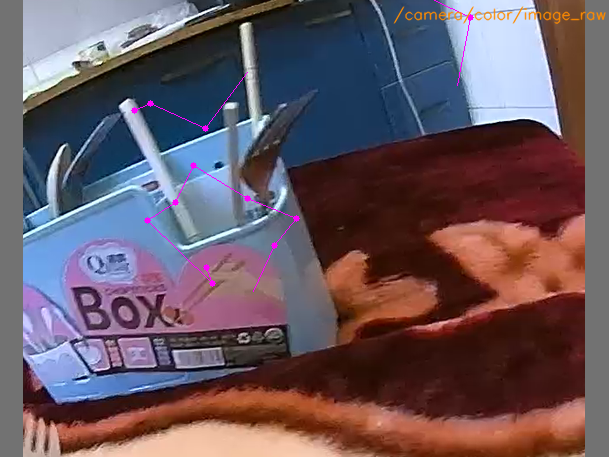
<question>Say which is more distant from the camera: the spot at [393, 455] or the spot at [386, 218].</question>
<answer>spot at [386, 218]</answer>
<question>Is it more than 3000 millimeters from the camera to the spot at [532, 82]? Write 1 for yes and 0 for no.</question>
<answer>0</answer>
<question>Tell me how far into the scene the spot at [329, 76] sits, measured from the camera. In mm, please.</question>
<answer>1212</answer>
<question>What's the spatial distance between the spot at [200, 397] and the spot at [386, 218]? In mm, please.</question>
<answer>183</answer>
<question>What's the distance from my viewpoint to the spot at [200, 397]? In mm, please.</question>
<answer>250</answer>
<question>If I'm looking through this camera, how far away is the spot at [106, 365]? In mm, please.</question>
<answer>273</answer>
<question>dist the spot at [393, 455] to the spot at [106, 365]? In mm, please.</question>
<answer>172</answer>
